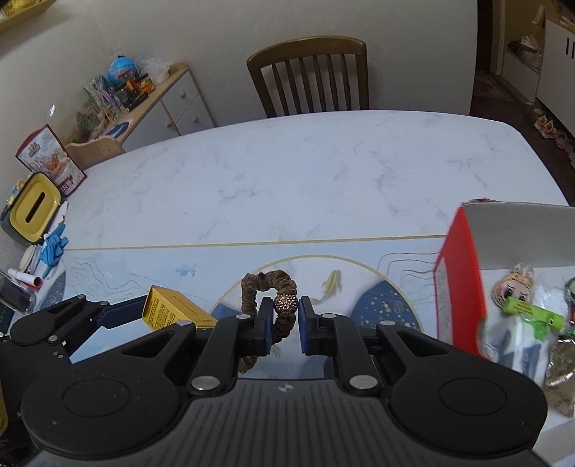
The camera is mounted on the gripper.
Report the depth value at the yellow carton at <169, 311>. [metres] around 0.183 m
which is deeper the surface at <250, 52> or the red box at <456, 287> the surface at <250, 52>
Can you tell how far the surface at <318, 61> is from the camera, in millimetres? around 874 mm
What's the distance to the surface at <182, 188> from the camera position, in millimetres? around 452 mm
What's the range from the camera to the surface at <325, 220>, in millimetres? around 339 mm
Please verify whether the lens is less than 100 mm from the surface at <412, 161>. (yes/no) no
